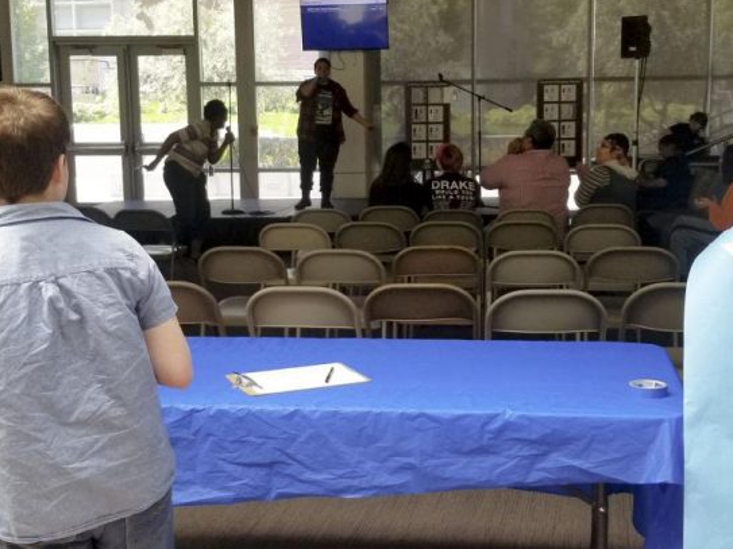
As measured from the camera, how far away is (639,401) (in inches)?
99.2

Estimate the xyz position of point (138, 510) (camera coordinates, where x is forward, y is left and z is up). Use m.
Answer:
(1.86, 0.39, -0.40)

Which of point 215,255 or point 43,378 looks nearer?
point 43,378

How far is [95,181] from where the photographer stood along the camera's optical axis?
16.1m

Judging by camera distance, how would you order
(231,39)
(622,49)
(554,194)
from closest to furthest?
1. (554,194)
2. (622,49)
3. (231,39)

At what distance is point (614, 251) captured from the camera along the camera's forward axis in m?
5.71

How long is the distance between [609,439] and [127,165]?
46.5 ft

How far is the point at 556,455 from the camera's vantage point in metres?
2.46

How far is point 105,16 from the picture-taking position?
51.5 feet

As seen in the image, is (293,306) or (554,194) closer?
(293,306)

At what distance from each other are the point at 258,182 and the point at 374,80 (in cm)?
261

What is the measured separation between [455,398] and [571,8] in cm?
1340

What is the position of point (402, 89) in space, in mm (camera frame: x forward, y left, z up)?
(15584, -524, 2641)

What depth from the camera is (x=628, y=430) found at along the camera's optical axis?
94.7 inches

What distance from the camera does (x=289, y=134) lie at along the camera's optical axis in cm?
1588

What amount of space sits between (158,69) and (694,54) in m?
7.57

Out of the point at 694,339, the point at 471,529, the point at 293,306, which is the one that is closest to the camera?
the point at 694,339

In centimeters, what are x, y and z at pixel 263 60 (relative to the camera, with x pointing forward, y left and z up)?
(1552, 145, 304)

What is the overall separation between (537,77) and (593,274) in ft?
32.9

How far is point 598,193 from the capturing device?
836cm

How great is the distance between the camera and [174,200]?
10026 mm

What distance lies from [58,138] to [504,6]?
14076mm

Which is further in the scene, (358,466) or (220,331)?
(220,331)
